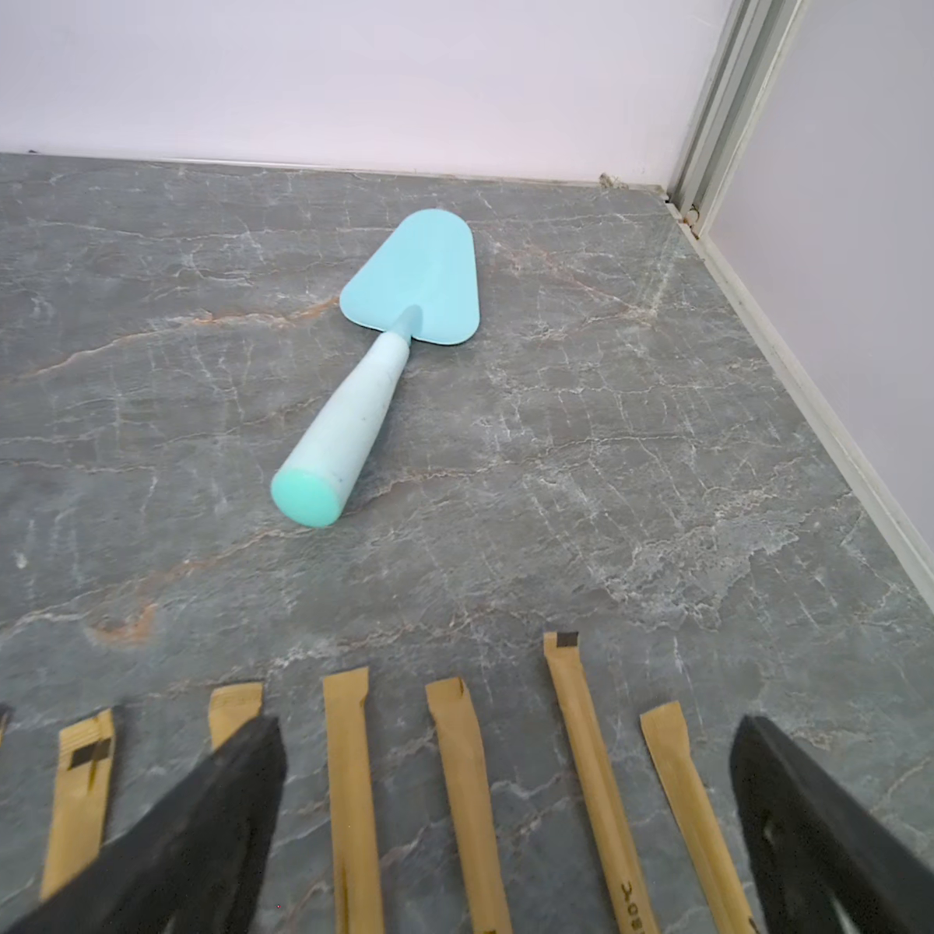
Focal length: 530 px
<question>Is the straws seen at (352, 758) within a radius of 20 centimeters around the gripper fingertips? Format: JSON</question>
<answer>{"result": true}</answer>
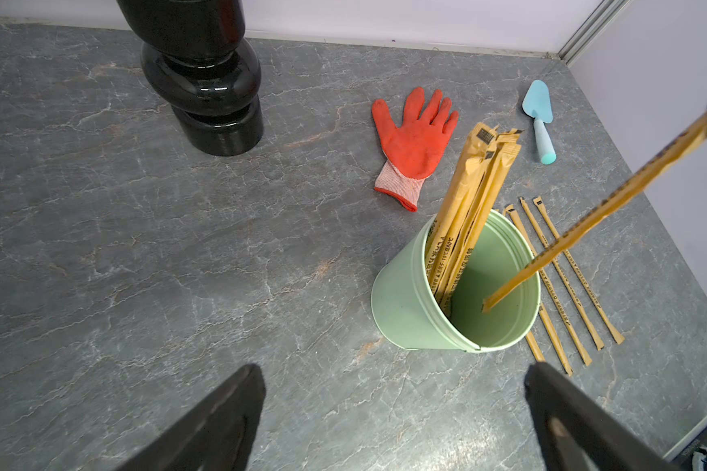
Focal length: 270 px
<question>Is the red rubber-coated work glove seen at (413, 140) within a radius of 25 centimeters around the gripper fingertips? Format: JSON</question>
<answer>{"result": false}</answer>
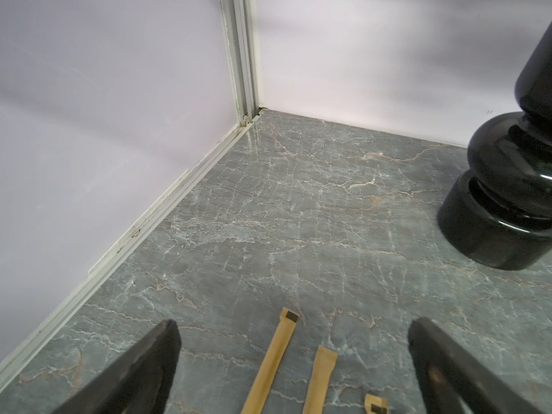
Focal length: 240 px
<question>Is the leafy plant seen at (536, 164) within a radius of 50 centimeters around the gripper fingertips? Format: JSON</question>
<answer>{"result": true}</answer>
